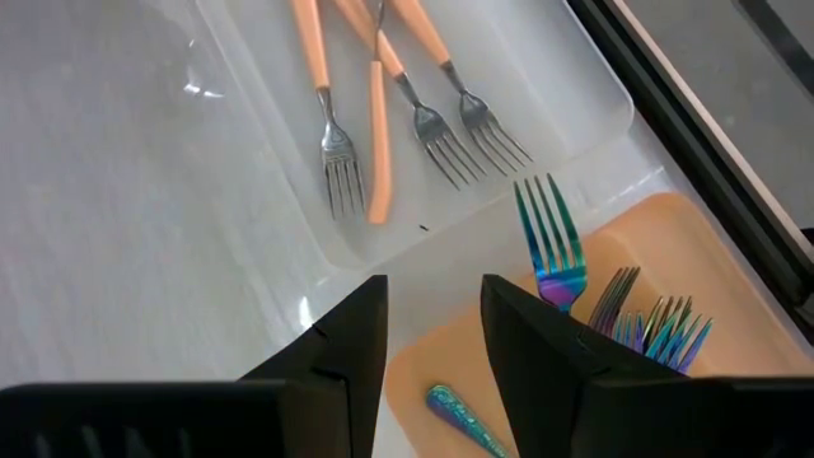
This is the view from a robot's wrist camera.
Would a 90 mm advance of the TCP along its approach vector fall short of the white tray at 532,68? Yes
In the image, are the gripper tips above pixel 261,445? Yes.
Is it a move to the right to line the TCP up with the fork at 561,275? Yes
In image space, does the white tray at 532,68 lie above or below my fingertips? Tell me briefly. The white tray at 532,68 appears above the fingertips in the photo.
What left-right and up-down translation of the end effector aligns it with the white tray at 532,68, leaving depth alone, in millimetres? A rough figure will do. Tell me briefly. The move is 78 mm right and 59 mm up.
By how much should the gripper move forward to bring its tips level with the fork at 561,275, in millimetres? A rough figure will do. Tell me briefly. 88 mm in the pointing direction.
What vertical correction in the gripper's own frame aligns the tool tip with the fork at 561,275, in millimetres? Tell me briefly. The gripper should go 38 mm down.
